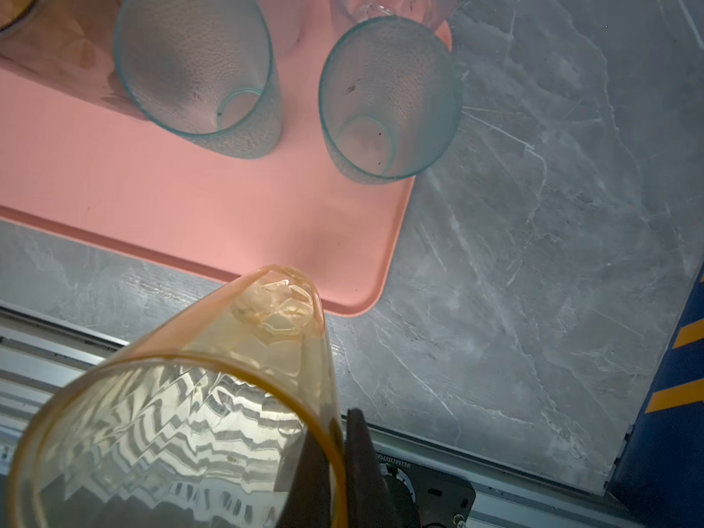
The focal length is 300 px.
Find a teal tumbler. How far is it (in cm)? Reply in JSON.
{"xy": [179, 46], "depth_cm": 15.3}
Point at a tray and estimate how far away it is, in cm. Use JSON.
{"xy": [56, 166], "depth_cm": 25.9}
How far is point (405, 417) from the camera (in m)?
0.309
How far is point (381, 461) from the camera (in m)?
0.304
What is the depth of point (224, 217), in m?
0.273
